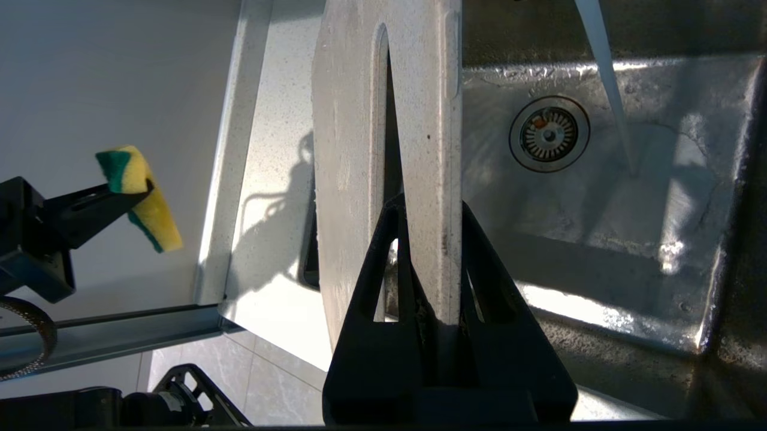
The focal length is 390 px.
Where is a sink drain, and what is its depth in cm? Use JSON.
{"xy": [549, 127], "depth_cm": 57.9}
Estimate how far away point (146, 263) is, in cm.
57.0
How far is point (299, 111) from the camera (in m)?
0.58
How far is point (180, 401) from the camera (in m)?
0.58
